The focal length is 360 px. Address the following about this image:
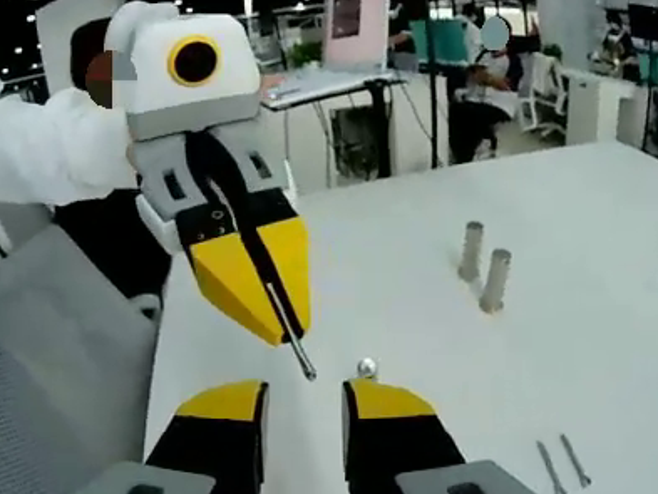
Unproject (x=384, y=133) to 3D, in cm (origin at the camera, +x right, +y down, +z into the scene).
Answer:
(15.2, -30.0, 90.7)

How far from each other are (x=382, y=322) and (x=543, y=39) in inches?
226.75

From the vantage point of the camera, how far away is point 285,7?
4.44 m

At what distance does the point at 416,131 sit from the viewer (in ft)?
6.97

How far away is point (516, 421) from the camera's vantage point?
0.23 m

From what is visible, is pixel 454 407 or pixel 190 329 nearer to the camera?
pixel 454 407

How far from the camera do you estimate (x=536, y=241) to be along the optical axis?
0.42 meters

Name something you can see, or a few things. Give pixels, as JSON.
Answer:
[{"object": "cotter pin", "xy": [295, 339]}]

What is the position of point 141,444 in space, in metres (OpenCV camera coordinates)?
(-0.160, 0.181, 0.249)

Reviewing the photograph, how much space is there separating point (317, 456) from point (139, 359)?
0.20 metres

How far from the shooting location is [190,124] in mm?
173

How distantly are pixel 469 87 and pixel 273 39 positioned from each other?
3505 mm

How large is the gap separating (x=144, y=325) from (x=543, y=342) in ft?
1.34

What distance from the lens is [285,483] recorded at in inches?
8.24

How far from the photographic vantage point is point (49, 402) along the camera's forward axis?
18.9 cm

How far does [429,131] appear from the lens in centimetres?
211.7

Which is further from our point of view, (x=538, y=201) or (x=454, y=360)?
(x=538, y=201)

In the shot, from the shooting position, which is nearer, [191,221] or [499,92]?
[191,221]
